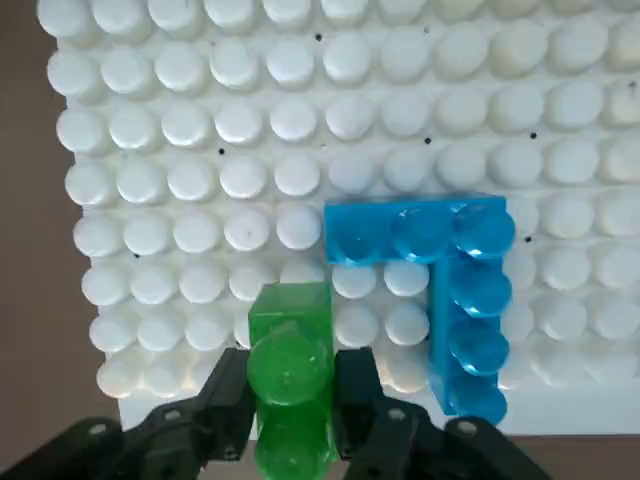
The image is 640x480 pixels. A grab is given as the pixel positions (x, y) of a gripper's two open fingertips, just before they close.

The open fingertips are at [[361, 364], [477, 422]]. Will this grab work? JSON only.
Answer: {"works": false, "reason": "off_balance"}

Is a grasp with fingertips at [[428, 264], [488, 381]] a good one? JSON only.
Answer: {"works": false, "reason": "too_narrow"}

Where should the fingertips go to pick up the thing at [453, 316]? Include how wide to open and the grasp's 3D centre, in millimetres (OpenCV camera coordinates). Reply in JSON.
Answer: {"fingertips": [[395, 297], [521, 351]], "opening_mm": 81, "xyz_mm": [79, 47, 222]}

